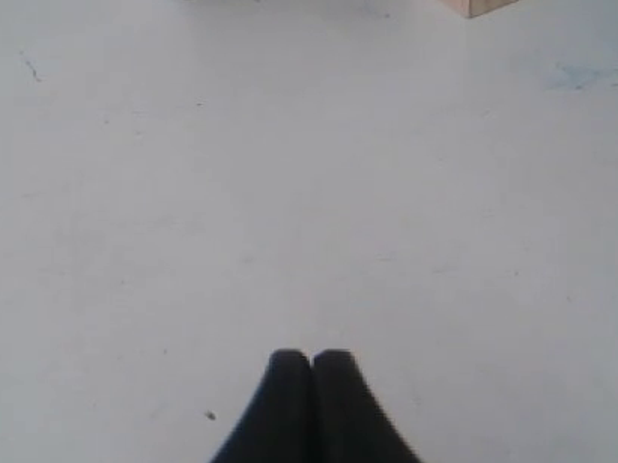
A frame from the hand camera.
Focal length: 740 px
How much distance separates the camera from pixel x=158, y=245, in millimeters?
331 mm
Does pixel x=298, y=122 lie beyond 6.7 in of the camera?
Yes
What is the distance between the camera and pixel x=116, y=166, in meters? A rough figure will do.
0.38 m
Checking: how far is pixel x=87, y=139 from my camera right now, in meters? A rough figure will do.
0.40 m
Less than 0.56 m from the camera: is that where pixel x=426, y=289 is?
Yes
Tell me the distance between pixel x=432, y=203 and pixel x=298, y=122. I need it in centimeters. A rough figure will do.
9 cm
